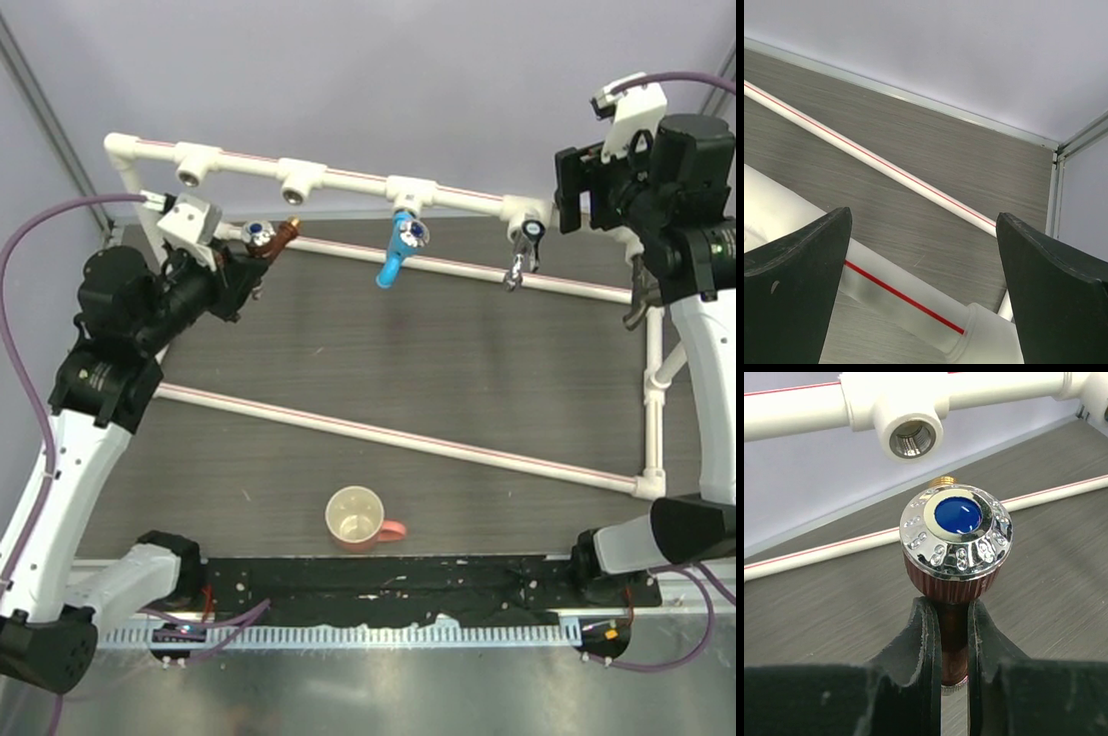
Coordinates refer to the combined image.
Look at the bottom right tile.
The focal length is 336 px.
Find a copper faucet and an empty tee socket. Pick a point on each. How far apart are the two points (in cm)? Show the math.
Copper faucet: pixel (958, 541), depth ~ 10.4 cm
Empty tee socket: pixel (911, 437), depth ~ 20.0 cm
Offset across the image ~ 7.5 cm
Depth offset = 20.0 - 10.4 = 9.6 cm
Straight-line distance = sqrt(offset across the image**2 + depth offset**2) = sqrt(7.5**2 + 9.6**2) = 12.2 cm
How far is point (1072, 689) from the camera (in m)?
0.032
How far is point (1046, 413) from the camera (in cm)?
84.5
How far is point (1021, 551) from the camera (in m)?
0.626
